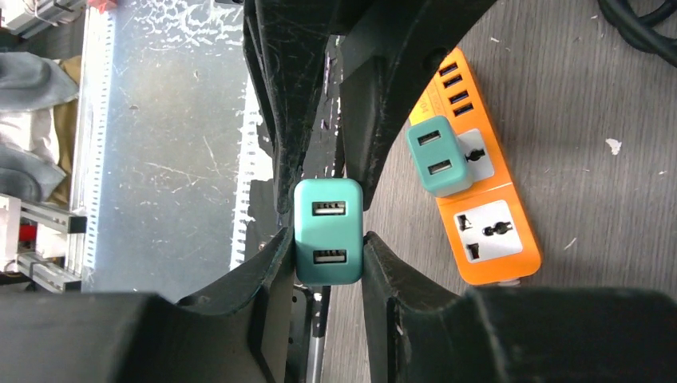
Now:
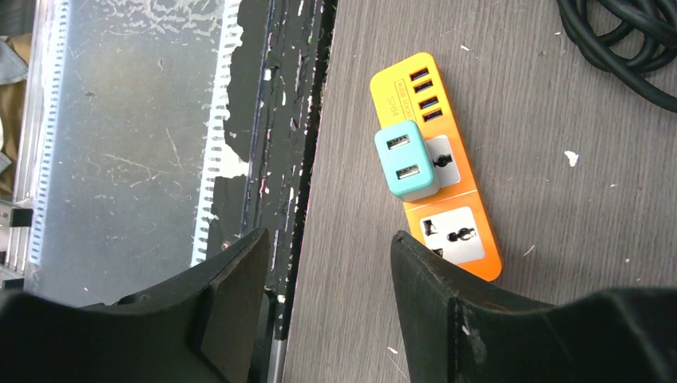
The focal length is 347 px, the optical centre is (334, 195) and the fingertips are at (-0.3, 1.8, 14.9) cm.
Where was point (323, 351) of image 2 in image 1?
[360, 348]
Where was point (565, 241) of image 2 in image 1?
[610, 233]
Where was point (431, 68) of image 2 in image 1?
[460, 62]
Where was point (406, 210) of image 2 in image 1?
[440, 205]
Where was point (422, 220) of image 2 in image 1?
[456, 215]
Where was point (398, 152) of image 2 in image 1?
[429, 148]
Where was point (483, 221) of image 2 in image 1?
[520, 214]
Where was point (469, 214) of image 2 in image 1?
[504, 207]
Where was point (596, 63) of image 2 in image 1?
[638, 45]
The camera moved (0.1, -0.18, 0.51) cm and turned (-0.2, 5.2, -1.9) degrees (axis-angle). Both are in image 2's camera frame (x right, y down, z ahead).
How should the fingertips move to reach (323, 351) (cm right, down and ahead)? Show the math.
In image 1: (360, 348)
Lens distortion: small
With the camera's turn undone = (360, 348) rotated by (0.2, -5.2, 1.9) degrees = (323, 347)
Disparity in y = 347 − 351 = -4 px, too small to triangulate
Depth by eye ≈ 29.4 cm
Right of the camera = (x − centre x) × depth / focal length = (323 − 334) × 29.4 / 347 = -0.9 cm
Down from the camera = (y − centre y) × depth / focal length = (351 − 195) × 29.4 / 347 = 13.2 cm
Offset = (right, down, depth) − fingertips = (-0.9, 13.2, 29.4) − (-0.3, 1.8, 14.9) = (-0.6, 11.4, 14.5) cm
Between the fingers? no
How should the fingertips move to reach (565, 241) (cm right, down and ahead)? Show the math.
In image 1: (610, 233)
Lens distortion: small
With the camera's turn undone = (610, 233) rotated by (0.2, -5.2, 1.9) degrees = (561, 237)
Disparity in x = 561 − 565 = -4 px, too small to triangulate
Depth by eye ≈ 21.6 cm
Right of the camera ≈ 14.6 cm
Down from the camera ≈ 2.9 cm
Offset = (right, down, depth) − fingertips = (14.6, 2.9, 21.6) − (-0.3, 1.8, 14.9) = (14.9, 1.1, 6.7) cm
Between the fingers? no
